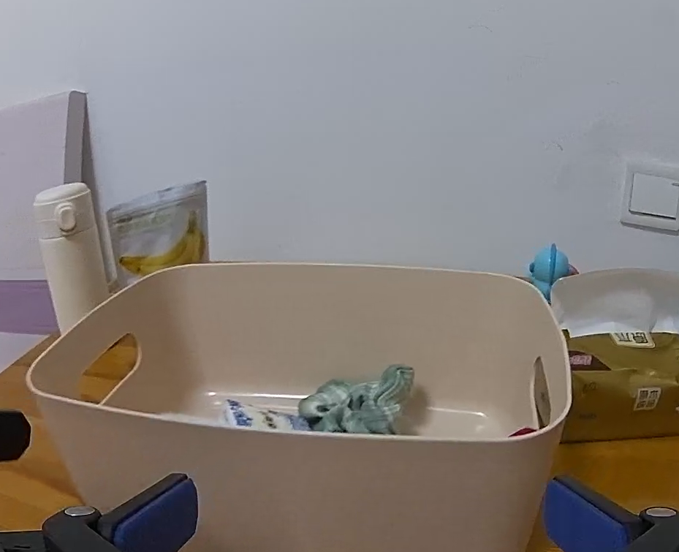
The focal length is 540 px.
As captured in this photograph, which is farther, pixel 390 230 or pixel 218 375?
pixel 390 230

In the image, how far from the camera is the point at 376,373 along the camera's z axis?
425mm

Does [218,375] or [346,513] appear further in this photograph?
[218,375]

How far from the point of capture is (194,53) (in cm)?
72.3

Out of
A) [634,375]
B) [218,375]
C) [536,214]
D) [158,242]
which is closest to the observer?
[634,375]

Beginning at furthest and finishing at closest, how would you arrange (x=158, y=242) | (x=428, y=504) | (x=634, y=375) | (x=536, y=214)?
(x=536, y=214), (x=158, y=242), (x=634, y=375), (x=428, y=504)

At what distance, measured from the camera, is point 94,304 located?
1.791 feet

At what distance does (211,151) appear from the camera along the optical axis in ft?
2.518

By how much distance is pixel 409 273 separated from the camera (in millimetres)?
399

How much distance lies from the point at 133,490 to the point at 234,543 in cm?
6.2

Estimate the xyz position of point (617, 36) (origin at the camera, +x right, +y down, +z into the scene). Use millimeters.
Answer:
(338, -316, 580)

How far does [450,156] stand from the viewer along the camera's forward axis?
69.0 centimetres

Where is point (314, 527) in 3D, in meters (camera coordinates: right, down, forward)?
(-0.013, 0.119, 0.242)

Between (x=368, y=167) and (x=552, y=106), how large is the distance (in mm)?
254

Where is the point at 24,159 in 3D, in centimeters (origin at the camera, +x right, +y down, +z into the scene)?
(-51.6, -20.6, 77.9)

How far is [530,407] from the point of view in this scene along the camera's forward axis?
1.082 ft

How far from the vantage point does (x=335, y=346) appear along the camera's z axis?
42.6cm

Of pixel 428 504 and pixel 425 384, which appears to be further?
pixel 425 384

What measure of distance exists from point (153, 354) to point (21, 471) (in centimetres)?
15.1

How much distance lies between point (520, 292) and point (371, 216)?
39.7cm

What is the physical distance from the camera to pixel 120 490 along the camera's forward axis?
0.877 feet

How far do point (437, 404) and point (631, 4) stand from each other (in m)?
0.556

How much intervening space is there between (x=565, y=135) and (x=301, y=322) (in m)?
0.440
